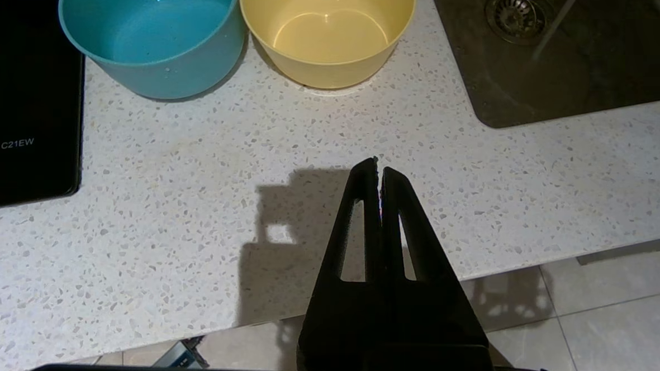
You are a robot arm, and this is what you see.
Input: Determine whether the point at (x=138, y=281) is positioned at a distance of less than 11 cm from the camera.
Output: no
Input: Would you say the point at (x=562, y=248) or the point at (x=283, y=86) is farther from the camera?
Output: point at (x=283, y=86)
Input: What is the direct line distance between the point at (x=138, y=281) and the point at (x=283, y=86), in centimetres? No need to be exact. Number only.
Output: 17
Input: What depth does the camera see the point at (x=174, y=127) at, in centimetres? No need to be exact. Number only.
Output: 28
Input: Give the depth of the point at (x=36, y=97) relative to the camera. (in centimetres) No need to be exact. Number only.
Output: 28
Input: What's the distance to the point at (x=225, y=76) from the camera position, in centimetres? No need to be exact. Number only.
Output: 29
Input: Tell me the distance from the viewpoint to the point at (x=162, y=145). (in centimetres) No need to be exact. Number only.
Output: 27
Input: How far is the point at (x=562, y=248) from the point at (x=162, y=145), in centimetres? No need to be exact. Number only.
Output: 29
